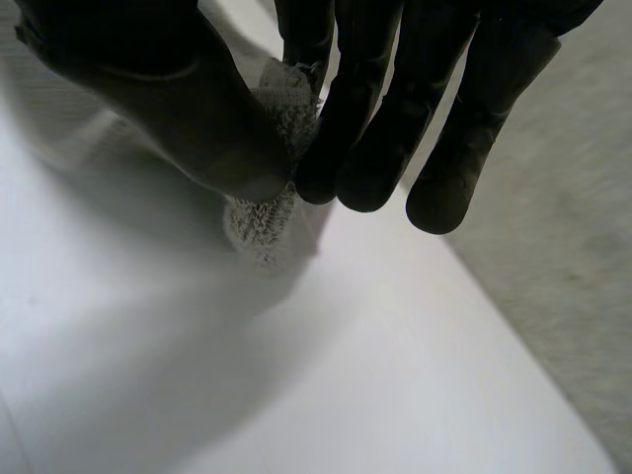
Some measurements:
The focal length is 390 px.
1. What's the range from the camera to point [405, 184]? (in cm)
61.5 centimetres
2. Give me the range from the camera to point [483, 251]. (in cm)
56.5 centimetres
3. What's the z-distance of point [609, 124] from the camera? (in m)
0.457 metres
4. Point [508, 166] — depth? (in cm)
52.8 centimetres
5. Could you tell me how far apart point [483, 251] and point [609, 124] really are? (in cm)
21.6 centimetres
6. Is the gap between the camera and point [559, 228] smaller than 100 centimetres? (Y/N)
Y
